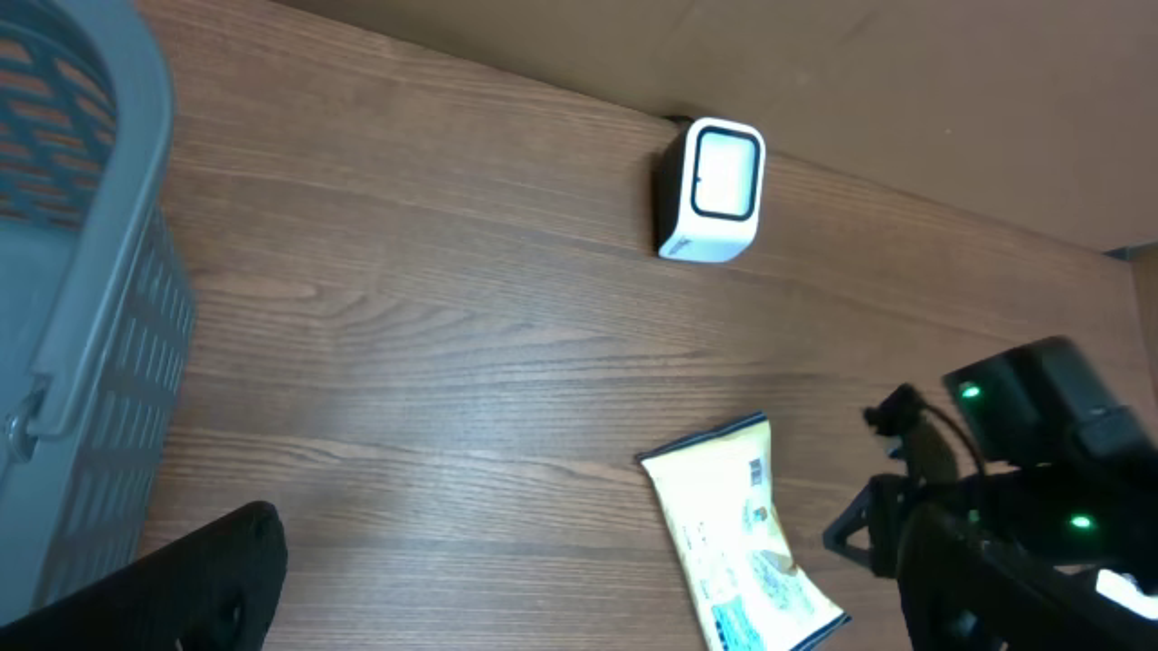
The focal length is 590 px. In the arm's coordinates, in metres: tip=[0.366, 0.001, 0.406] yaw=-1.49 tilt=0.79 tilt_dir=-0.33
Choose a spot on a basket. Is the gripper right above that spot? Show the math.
Basket: pixel (94, 283)
Spot straight below the gripper: (384, 487)
Offset right in the image ≈ -0.119 m
Offset up in the image ≈ 0.070 m
Image right, in the arm's axes = (cos(yaw), sin(yaw)) = (cos(-1.49), sin(-1.49)) = (0.081, -0.997)
Image up, in the arm's axes = (-sin(yaw), cos(yaw)) = (0.997, 0.081)
Move = offset right × image right + offset up × image up = -0.119 × (0.081, -0.997) + 0.070 × (0.997, 0.081) = (0.060, 0.124) m
Target = tip + move = (0.366, 0.001) + (0.060, 0.124) = (0.426, 0.125) m
Distance to move = √(0.060² + 0.124²) = 0.138 m
Lined up (within 0.02 m)? 0.138 ≥ 0.02, so no
